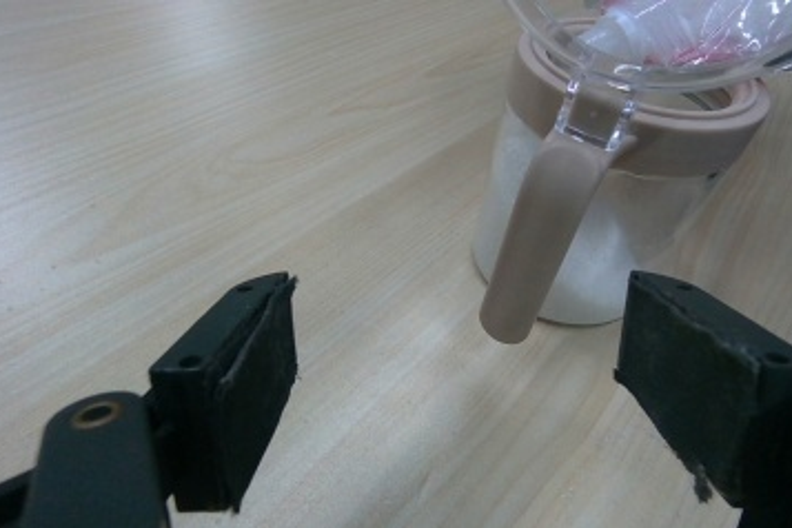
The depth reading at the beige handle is 12.2 centimetres.
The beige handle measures 1.8 centimetres across.
